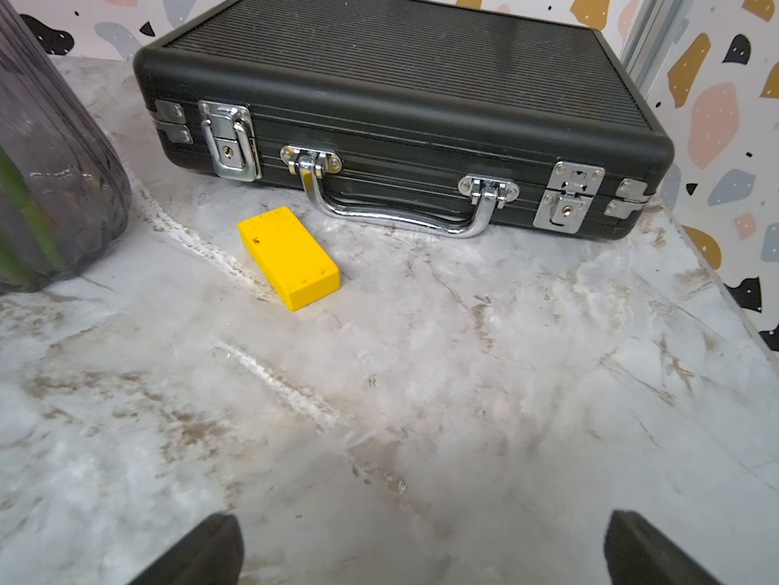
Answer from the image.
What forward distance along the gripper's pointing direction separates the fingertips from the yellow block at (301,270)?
Around 124mm forward.
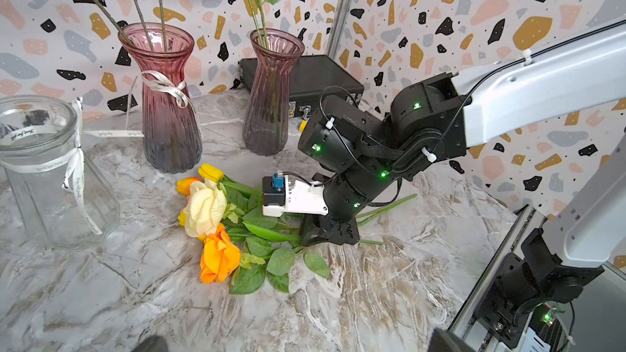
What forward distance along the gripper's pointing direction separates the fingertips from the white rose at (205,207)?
Around 275mm forward.
